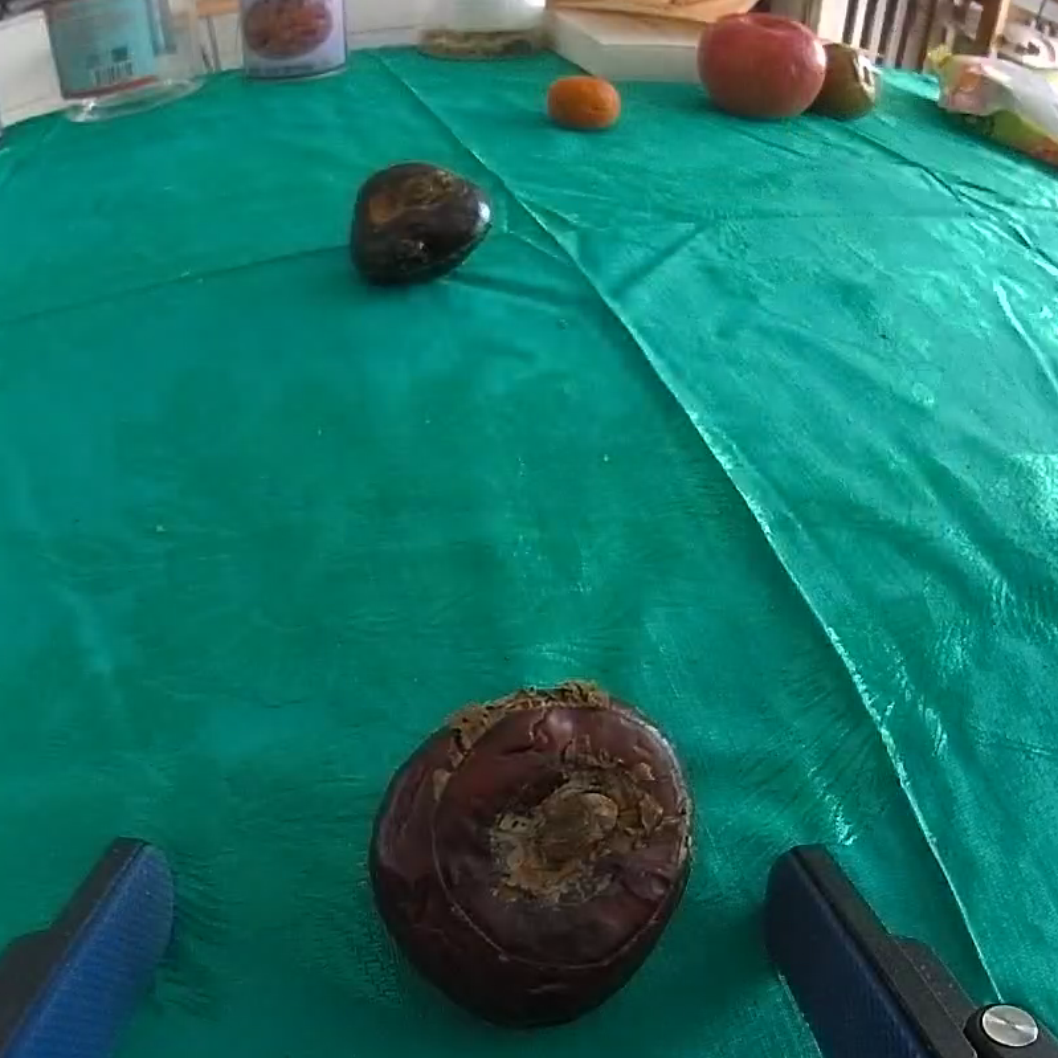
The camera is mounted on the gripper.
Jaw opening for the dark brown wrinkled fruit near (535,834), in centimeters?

Roughly 3.8 centimetres

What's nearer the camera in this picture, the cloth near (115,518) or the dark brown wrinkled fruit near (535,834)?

The dark brown wrinkled fruit

